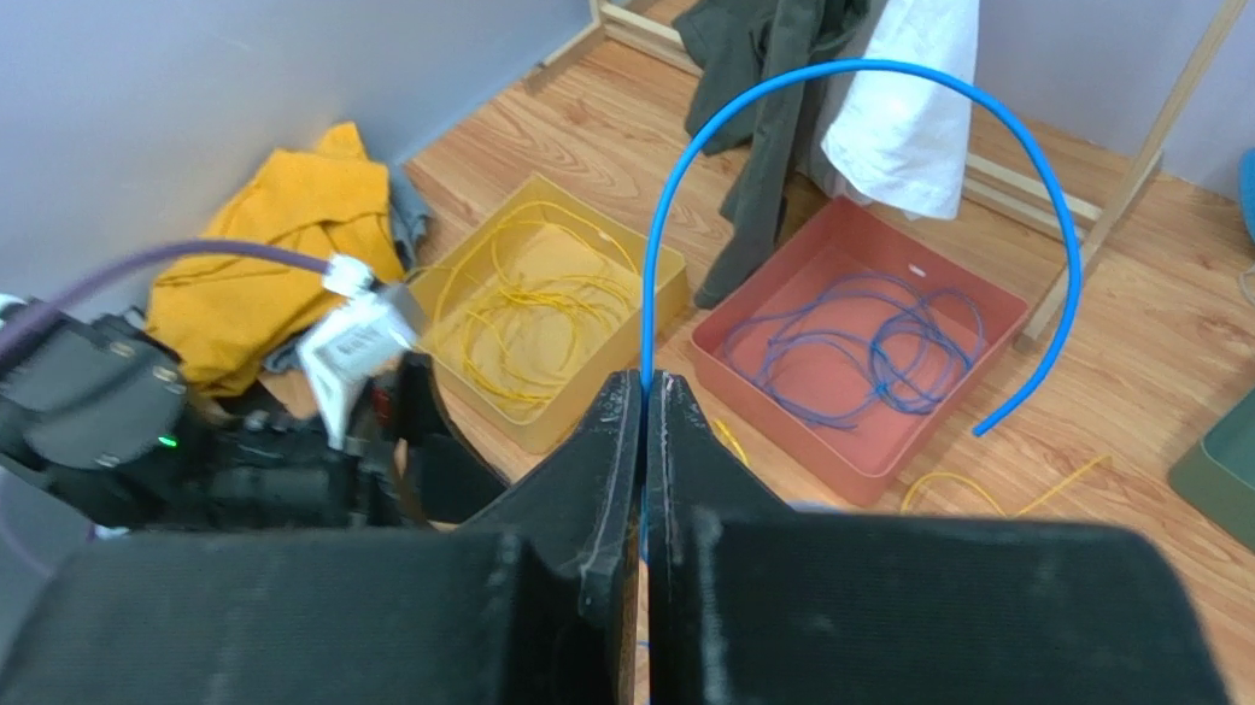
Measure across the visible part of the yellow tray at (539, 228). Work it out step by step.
Physical size ≈ 20.9 cm
Edges: (456, 395), (614, 221)
Size in pixels = √((614 - 456)² + (395 - 221)²) = 235 px
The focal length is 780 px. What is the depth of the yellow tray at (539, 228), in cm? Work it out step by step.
Distance = focal length · physical size / size in pixels = 780 · 20.9 / 235 = 69.4 cm
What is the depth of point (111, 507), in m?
0.33
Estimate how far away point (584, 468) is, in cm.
9.5
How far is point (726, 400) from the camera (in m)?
0.63
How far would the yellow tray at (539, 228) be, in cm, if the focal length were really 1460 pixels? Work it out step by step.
Distance = focal length · physical size / size in pixels = 1460 · 20.9 / 235 = 129.8 cm
